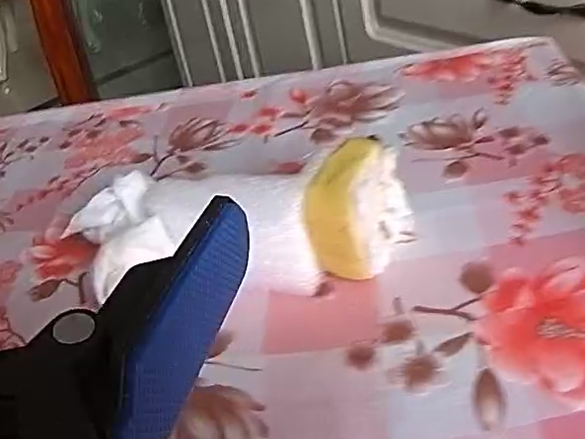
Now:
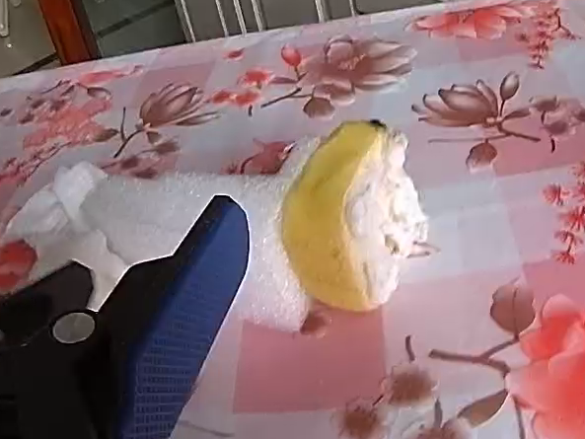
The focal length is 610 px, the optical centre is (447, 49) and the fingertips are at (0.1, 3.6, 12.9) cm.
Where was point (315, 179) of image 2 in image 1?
[328, 175]
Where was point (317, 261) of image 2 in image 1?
[329, 237]
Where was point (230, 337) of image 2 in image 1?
[254, 304]
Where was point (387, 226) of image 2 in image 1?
[381, 214]
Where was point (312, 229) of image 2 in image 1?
[326, 210]
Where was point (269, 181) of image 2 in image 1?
[294, 177]
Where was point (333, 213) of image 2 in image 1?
[342, 197]
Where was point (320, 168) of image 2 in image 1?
[332, 167]
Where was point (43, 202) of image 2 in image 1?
[102, 201]
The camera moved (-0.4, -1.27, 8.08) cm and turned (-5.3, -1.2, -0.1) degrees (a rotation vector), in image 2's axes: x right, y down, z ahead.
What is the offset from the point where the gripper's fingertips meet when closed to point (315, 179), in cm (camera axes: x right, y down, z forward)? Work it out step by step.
Same point in image 1: (328, 175)
Lens distortion: small
Without the rotation = (328, 175) rotated by (5.3, 1.2, 0.1) degrees = (343, 117)
Parallax in y = 117 − 179 = -62 px
Pixels from centre = 117 − 49 = 68 px
Depth = (focal length × move down − pixels from centre × move ahead) / parallax = (610 × (-1.27) − 68 × 8.08) / (-62) = (-774.7 − 549.44) / (-62) = -1324.14 / (-62) = 21.4 cm
Right of the camera ≈ -4.8 cm
Down from the camera ≈ 4.7 cm
Offset = (right, down, depth) − fingertips = (-4.8, 4.7, 21.4) − (0.1, 3.6, 12.9) = (-4.9, 1.1, 8.5) cm
Between the fingers? no
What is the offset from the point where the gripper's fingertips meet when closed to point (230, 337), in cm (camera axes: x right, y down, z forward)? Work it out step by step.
Same point in image 1: (254, 304)
Lens distortion: too large to triangulate
Depth ≈ 21.1 cm
Right of the camera ≈ -8.6 cm
Down from the camera ≈ 11.4 cm
Offset = (right, down, depth) − fingertips = (-8.6, 11.4, 21.1) − (0.1, 3.6, 12.9) = (-8.7, 7.8, 8.2) cm
Between the fingers? no
